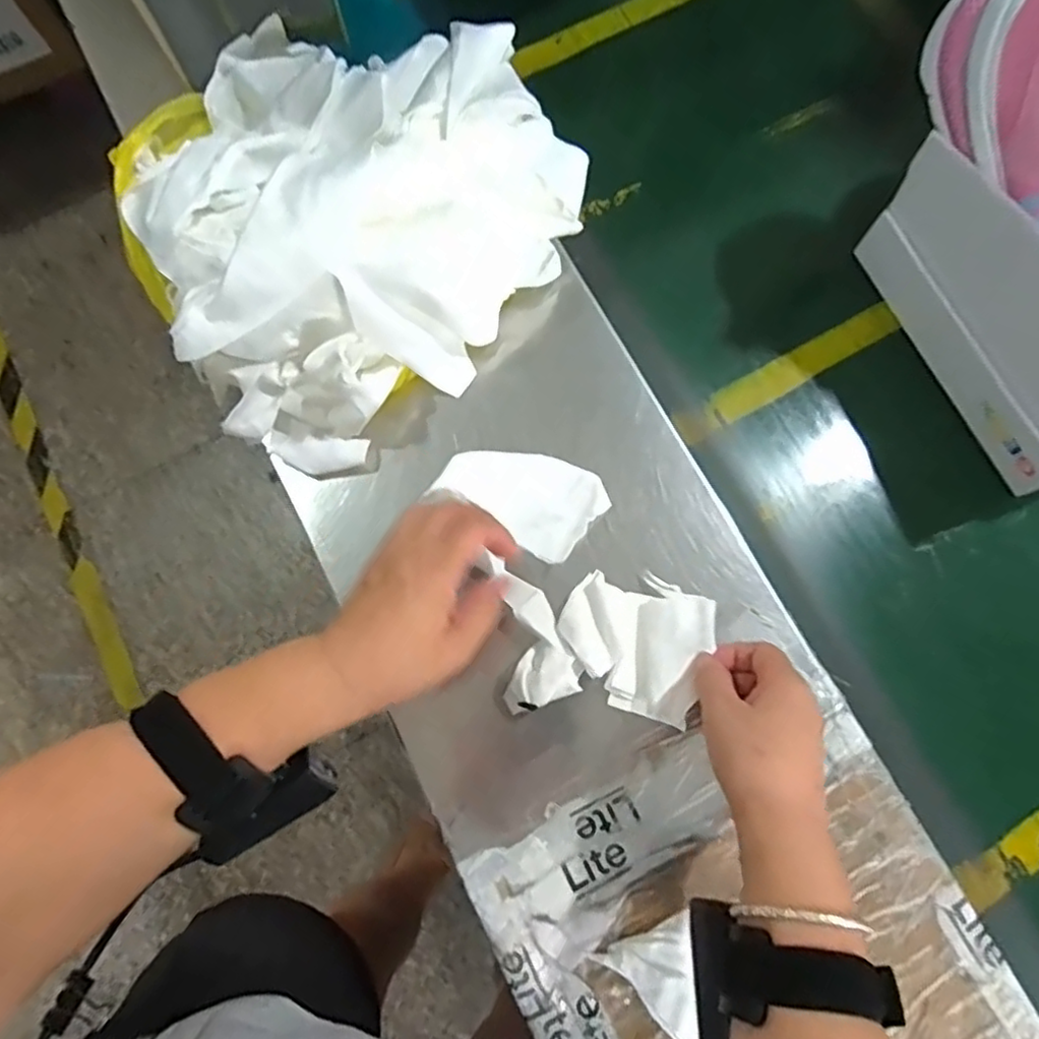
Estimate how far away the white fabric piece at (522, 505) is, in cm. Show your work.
Endpoints: (453, 456), (588, 531)
Real size ≈ 10.4 cm
Apparent size = √((588 - 453)² + (531 - 456)²) = 154 px
Focal length ≈ 660 px
Distance from the camera = focal length × real size / apparent size = 660 × 10.4 / 154 = 44.6 cm
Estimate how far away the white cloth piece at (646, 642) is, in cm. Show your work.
Endpoints: (568, 596), (714, 649)
Real size ≈ 10.1 cm
Apparent size = √((714 - 568)² + (649 - 596)²) = 155 px
Distance from the camera = focal length × real size / apparent size = 660 × 10.1 / 155 = 43.0 cm
